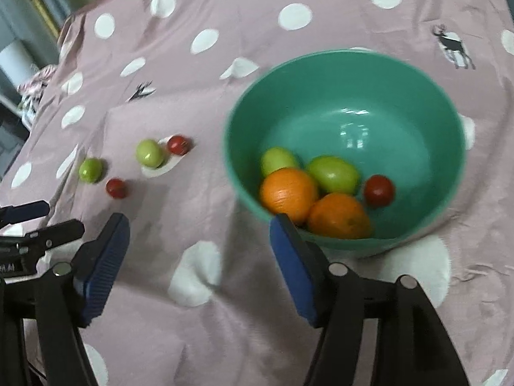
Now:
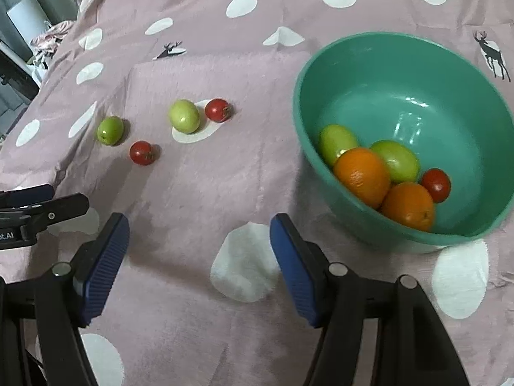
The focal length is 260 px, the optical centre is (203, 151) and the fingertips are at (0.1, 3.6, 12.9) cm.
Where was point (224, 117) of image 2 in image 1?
[183, 151]
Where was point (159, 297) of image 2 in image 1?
[131, 308]
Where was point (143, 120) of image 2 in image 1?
[118, 158]
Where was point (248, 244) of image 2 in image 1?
[197, 259]
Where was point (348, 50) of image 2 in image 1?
[283, 76]
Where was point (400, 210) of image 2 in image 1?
[325, 221]
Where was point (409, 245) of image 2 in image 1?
[339, 253]
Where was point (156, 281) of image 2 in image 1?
[129, 294]
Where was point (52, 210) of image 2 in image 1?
[48, 237]
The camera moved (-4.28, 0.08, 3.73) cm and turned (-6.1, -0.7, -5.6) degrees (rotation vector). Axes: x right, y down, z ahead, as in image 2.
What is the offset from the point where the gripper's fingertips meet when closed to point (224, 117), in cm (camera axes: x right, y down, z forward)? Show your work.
In image 1: (183, 151)
Lens distortion: small
Without the rotation = (183, 151) rotated by (6.1, 0.7, 5.6) degrees = (188, 121)
Disparity in x = 188 - 224 = -36 px
Pixels from centre = 188 - 203 = -15 px
Depth = (focal length * move right - pixels from centre * move ahead) / disparity = (260 * (-4.28) - (-15) * 3.73) / (-36) = (-1112.8 - (-55.95)) / (-36) = -1056.85 / (-36) = 29.4 cm
Right of the camera: about 2.5 cm
Down from the camera: about -3.9 cm
From the fingertips = (right, down, depth) - fingertips = (2.5, -3.9, 29.4) - (0.1, 3.6, 12.9) = (2.4, -7.5, 16.5) cm
Between the fingers? no
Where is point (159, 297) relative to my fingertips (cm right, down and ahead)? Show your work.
In image 1: (131, 308)
Lens distortion: too large to triangulate
Depth by eye: about 16.9 cm
Right of the camera: about -3.2 cm
Down from the camera: about 10.8 cm
From the fingertips = (right, down, depth) - fingertips = (-3.2, 10.8, 16.9) - (0.1, 3.6, 12.9) = (-3.3, 7.2, 4.0) cm
Between the fingers? no
